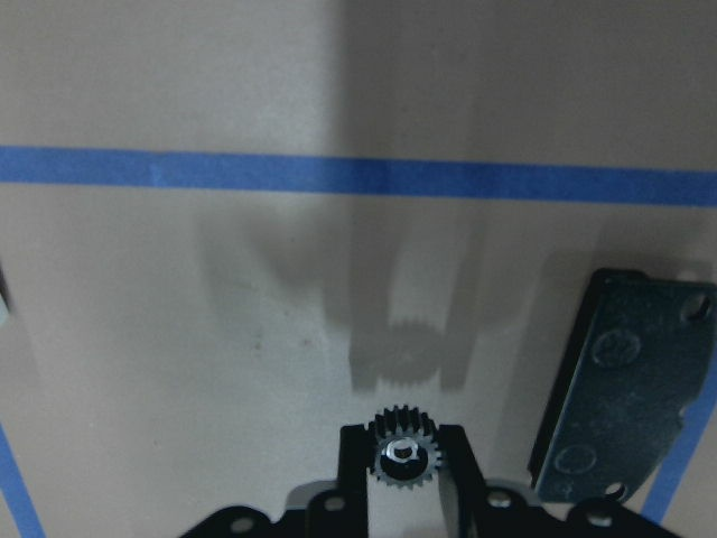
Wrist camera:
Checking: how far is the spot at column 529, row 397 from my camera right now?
0.172 m
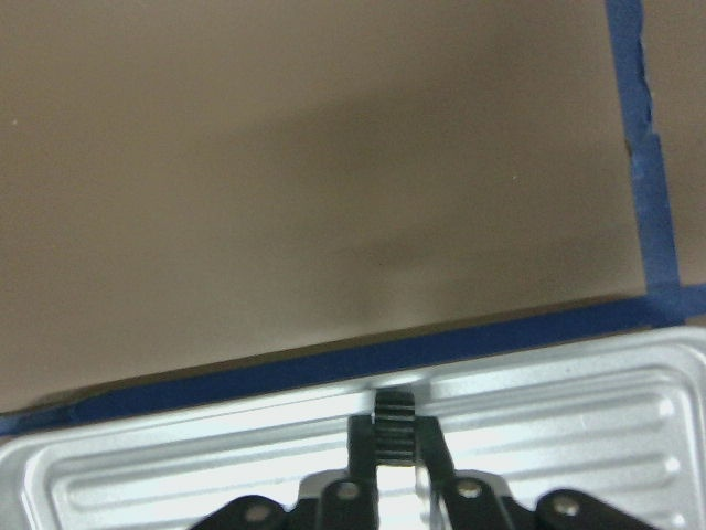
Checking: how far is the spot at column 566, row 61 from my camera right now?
0.151 m
